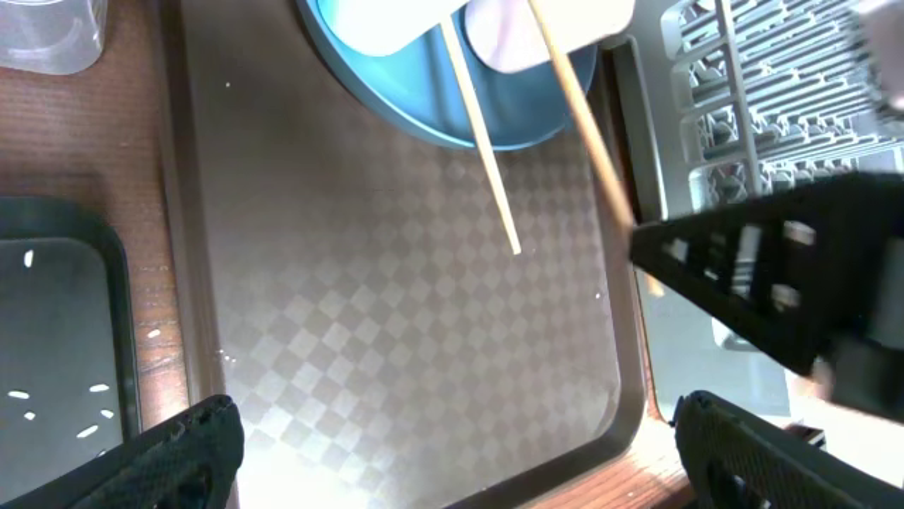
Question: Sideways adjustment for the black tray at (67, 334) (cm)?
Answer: Left by 15.9 cm

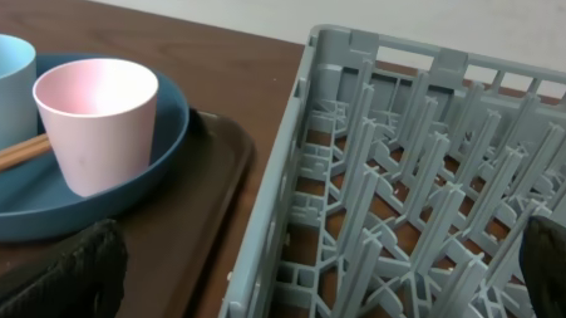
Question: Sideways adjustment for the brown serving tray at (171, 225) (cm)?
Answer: Left by 10.3 cm

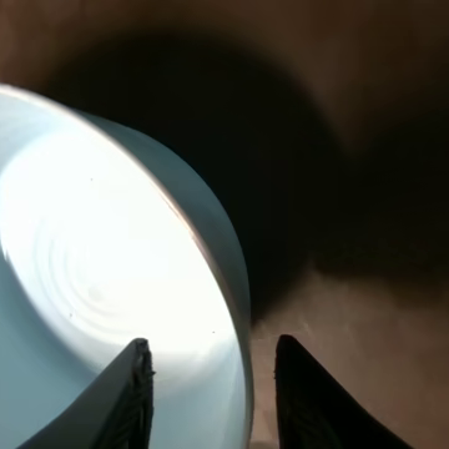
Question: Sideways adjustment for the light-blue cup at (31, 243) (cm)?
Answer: Left by 6.0 cm

